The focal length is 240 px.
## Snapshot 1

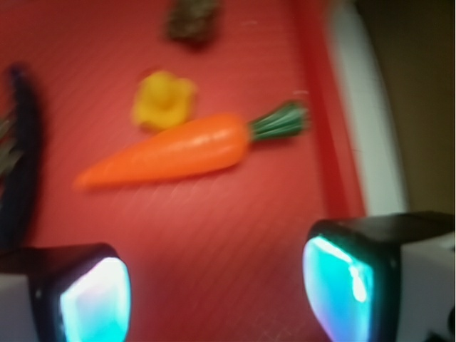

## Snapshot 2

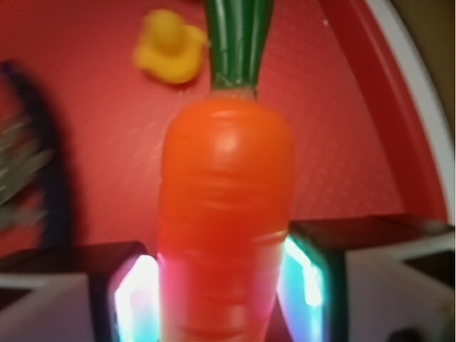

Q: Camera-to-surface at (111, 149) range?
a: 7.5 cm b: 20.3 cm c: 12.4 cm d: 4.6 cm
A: c
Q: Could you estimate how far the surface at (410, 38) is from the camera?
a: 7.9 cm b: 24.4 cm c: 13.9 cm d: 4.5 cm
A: c
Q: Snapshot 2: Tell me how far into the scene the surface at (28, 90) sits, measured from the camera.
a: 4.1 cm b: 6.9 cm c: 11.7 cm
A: c
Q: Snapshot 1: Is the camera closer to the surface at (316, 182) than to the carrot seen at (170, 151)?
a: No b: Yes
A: a
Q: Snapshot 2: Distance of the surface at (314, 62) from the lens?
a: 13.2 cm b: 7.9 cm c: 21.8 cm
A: a
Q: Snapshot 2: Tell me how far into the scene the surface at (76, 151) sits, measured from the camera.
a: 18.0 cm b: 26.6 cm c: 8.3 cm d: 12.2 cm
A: d
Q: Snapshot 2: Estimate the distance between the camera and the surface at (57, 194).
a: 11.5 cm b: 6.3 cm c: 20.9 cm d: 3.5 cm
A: a
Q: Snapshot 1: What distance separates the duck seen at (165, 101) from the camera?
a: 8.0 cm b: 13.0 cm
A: b
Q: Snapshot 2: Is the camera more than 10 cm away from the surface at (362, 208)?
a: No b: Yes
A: b
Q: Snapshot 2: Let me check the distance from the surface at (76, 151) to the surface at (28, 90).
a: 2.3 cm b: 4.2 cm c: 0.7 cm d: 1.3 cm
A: b
